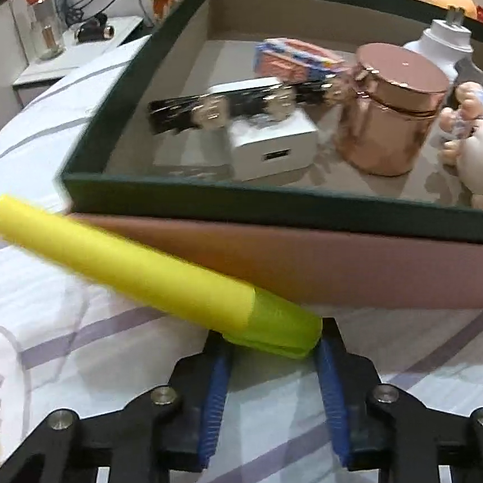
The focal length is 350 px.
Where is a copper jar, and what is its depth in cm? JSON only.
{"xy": [398, 86], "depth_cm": 12.6}
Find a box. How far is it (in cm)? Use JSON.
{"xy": [326, 232], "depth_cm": 9.1}
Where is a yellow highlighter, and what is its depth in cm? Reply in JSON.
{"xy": [251, 316], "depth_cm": 9.5}
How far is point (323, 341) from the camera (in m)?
0.106
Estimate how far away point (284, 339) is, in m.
0.102
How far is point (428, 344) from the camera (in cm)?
12.2
